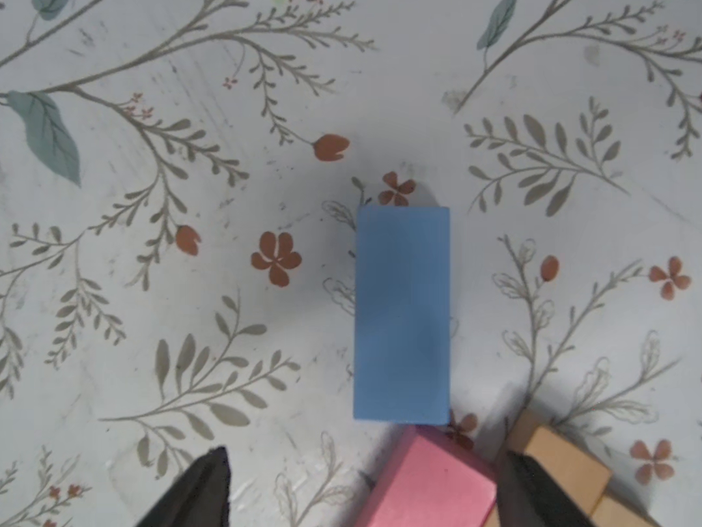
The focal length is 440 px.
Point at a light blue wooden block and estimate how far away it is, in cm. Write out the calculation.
Position in the image: (403, 235)
Edge pixels: (356, 314), (449, 315)
Span in pixels = √((449 - 356)² + (315 - 314)²) = 93 px
Real span ≈ 2.8 cm
Distance from the camera = focal length × real span / span in pixels = 440 × 2.8 / 93 = 13.2 cm
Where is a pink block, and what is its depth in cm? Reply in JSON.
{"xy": [429, 504], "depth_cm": 13.0}
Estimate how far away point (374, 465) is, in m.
0.145
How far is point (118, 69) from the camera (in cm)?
15.5
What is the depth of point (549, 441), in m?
0.129
